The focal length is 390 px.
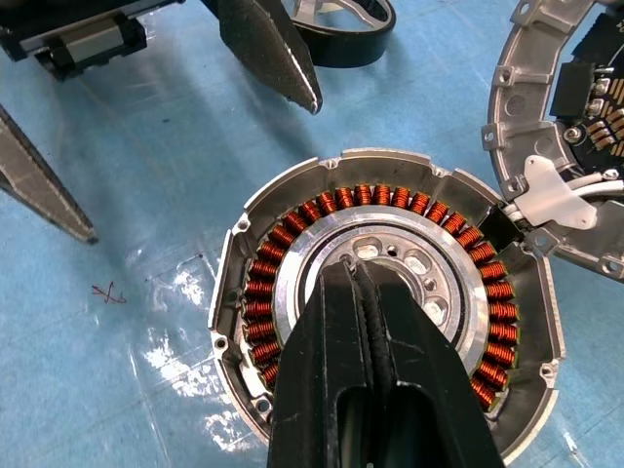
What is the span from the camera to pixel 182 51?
0.193 metres

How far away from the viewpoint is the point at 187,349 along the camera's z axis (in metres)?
0.131

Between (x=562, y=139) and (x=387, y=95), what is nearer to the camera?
(x=562, y=139)

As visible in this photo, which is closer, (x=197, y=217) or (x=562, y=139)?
(x=562, y=139)

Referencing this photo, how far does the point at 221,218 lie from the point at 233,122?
0.162 feet

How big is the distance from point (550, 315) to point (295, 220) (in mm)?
72

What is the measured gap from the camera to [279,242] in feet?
0.367

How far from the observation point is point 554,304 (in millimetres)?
98

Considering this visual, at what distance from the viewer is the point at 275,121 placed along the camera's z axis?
176 mm

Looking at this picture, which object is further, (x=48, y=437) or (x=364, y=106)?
(x=364, y=106)

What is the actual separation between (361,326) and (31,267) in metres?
0.135

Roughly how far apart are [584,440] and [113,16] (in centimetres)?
20.5

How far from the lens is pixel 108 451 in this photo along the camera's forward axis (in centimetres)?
11.9

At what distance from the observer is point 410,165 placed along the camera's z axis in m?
0.116

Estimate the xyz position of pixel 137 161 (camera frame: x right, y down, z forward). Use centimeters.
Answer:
(-7.2, -3.2, 16.4)

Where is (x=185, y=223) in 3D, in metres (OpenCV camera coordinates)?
(-0.048, -0.005, 0.152)

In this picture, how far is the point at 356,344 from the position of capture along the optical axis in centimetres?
6.5
